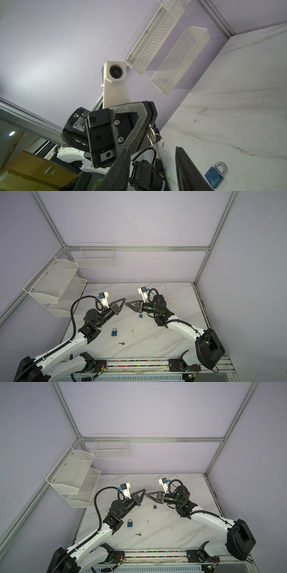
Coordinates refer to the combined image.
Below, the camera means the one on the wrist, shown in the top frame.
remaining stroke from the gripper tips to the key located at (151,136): 1.9 cm.
